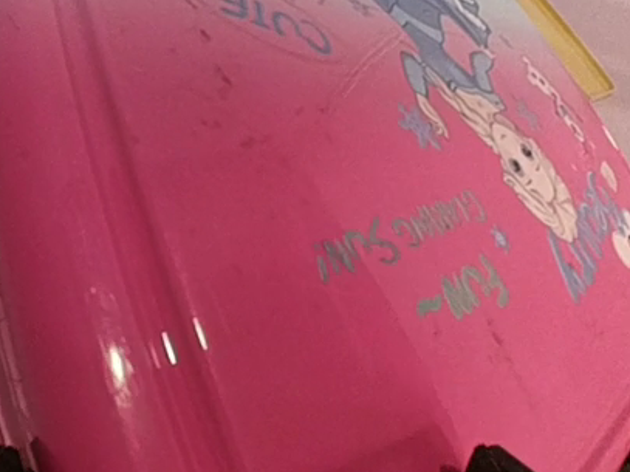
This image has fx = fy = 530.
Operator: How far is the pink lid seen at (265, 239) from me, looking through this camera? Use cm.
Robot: 10.7
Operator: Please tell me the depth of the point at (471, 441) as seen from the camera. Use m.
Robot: 0.113
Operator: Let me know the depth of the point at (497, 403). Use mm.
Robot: 125
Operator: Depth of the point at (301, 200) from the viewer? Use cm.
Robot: 11.9
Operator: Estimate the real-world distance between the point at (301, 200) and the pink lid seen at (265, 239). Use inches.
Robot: 0.6
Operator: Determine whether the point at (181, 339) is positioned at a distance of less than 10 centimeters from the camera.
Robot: Yes.
